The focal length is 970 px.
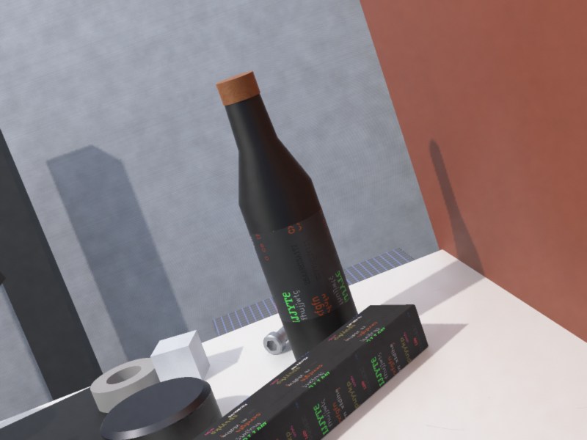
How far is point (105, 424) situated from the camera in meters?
0.69

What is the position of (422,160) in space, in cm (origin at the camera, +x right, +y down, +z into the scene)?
(11.7, -5.4, 88.6)

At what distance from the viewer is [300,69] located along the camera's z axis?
9.937 ft

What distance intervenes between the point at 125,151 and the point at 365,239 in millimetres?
818

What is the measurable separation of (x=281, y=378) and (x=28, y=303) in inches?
75.72

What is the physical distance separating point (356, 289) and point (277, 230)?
198mm

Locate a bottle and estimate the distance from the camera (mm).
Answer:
(285, 224), 731 mm

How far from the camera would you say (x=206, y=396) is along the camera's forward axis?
27.22 inches

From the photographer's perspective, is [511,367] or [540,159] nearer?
[540,159]

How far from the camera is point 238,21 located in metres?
2.97

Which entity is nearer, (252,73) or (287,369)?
(287,369)

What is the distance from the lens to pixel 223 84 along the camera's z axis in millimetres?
724

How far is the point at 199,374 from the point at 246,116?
227 millimetres

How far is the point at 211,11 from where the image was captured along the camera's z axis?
9.669 feet

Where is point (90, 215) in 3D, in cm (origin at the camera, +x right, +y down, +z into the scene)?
(-62.1, -1.5, 297.9)

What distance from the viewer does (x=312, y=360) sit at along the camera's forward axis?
679 mm

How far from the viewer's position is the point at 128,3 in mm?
2897
